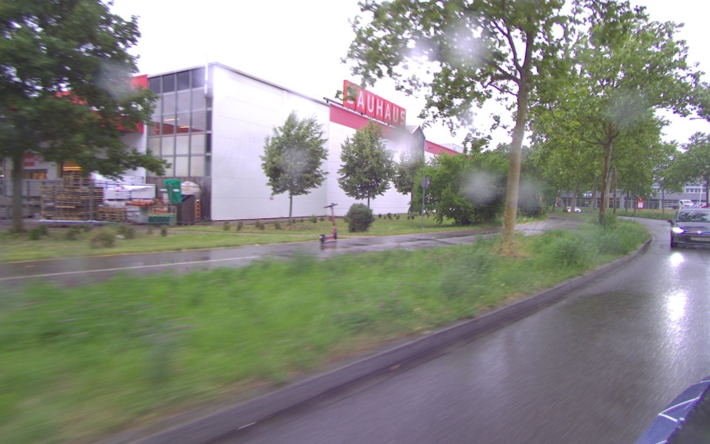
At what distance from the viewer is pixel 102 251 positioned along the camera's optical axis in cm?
943

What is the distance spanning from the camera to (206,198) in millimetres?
23836

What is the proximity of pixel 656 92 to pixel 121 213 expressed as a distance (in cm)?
2540

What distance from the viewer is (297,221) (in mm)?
27711

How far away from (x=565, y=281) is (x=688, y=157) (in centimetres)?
7681

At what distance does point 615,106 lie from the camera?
2158 centimetres

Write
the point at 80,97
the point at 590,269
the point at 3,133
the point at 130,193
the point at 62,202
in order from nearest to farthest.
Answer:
the point at 590,269
the point at 3,133
the point at 80,97
the point at 62,202
the point at 130,193

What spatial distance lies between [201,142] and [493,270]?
2014cm

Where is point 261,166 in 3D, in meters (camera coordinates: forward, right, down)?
(27.31, -6.10, -3.47)

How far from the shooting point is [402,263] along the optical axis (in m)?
8.68

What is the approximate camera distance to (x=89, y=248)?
1047 cm

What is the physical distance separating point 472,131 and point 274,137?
42.6ft

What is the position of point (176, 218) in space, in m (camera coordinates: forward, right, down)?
(21.80, -9.38, -0.19)

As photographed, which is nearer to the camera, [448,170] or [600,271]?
[600,271]

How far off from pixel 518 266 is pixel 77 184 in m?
24.1

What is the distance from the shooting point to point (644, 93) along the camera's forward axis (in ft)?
70.7

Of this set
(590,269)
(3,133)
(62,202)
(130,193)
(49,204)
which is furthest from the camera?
(130,193)

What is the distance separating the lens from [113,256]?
9340mm

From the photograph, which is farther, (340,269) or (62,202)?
(62,202)

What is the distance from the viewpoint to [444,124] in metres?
15.4

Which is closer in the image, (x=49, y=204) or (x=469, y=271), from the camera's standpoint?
(x=469, y=271)

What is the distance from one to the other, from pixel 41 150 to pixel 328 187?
22.9m

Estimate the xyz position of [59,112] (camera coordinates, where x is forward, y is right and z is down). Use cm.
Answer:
(1210, -882, -315)
